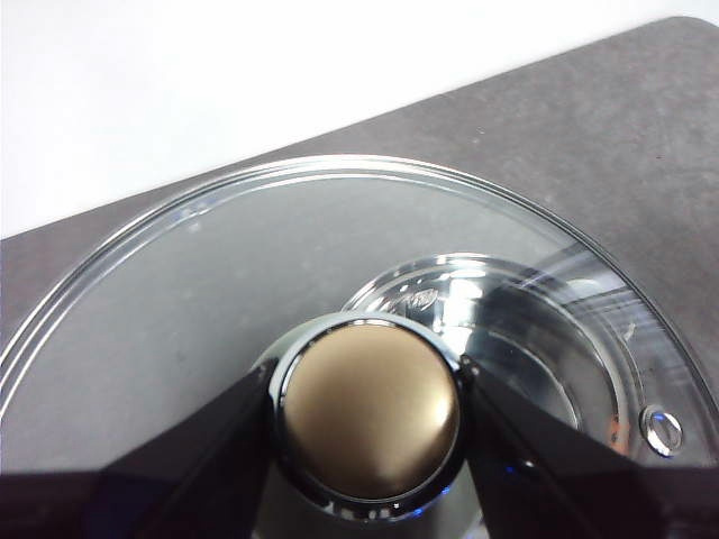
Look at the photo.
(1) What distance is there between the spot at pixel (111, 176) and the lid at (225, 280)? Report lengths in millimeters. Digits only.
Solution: 602
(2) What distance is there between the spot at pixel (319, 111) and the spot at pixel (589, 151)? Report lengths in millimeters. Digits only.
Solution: 414
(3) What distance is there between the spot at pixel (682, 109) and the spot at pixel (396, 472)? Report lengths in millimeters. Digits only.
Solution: 922
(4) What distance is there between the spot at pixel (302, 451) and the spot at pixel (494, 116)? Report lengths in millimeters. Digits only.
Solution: 826
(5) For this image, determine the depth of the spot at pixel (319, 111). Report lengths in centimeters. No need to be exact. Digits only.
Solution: 80
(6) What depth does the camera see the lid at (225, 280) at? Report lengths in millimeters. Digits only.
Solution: 206
